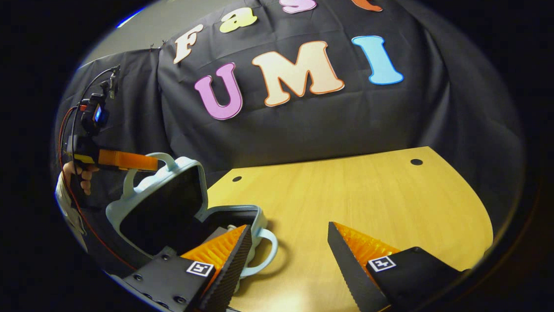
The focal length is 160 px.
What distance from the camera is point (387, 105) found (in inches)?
23.68

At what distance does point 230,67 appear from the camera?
709mm

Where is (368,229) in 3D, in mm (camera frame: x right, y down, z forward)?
(248, 227, 335)

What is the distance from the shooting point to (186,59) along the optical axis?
0.747m

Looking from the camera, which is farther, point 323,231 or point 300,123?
point 300,123

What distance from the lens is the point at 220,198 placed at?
0.696 meters

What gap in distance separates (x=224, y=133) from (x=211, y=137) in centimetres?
10.4

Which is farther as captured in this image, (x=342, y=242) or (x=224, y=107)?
(x=224, y=107)

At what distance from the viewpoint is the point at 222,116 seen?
85.1 centimetres

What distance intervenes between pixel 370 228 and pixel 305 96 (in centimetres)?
67.1

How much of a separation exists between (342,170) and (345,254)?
63.4cm

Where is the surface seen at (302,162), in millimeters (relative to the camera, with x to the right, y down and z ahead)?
(141, 41, 861)

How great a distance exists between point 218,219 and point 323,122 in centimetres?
66.3

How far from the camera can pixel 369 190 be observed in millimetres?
486

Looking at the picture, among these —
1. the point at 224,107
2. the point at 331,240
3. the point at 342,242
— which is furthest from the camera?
the point at 224,107

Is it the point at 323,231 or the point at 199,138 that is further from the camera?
the point at 199,138

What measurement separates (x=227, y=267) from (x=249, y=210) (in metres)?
0.397

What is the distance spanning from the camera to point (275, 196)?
24.26 inches

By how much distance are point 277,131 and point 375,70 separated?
634mm

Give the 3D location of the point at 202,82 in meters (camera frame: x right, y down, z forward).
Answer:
(-0.457, -0.502, 0.786)

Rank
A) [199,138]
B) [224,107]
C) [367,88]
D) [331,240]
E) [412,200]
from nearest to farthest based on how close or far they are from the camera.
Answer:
1. [331,240]
2. [412,200]
3. [367,88]
4. [224,107]
5. [199,138]

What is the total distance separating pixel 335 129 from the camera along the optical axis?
0.734 m

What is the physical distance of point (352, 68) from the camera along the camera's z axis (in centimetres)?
58.3
